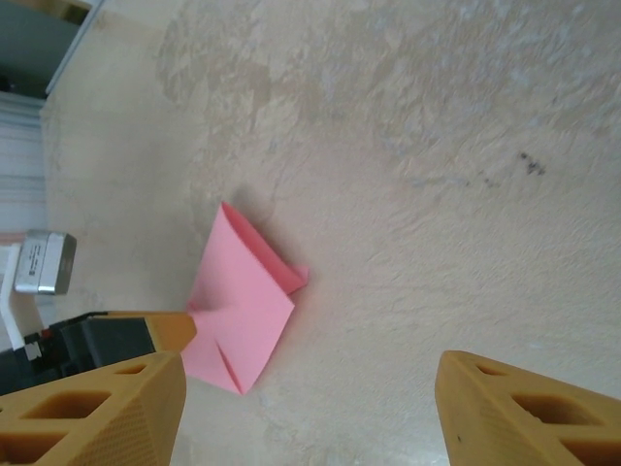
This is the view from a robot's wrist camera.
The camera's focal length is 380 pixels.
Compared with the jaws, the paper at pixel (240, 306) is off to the left.
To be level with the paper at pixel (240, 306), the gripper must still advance 144 mm.
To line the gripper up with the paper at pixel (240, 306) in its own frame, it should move 50 mm to the left and 94 mm down.
